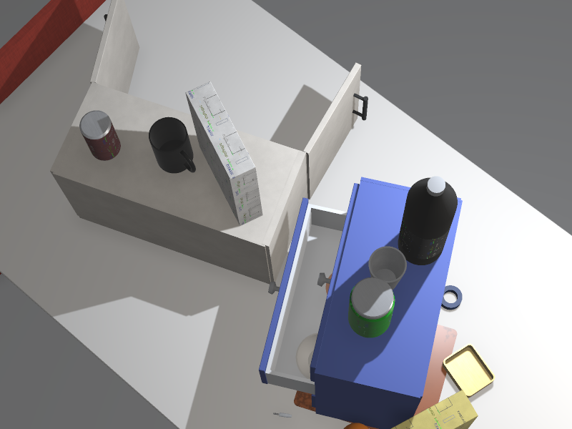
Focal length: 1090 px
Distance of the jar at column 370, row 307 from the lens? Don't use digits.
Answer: six feet
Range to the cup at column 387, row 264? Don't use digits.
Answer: seven feet
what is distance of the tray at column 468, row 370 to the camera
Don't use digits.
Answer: eight feet
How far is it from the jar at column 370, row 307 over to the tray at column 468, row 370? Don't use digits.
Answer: two feet
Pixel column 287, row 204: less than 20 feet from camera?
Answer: yes
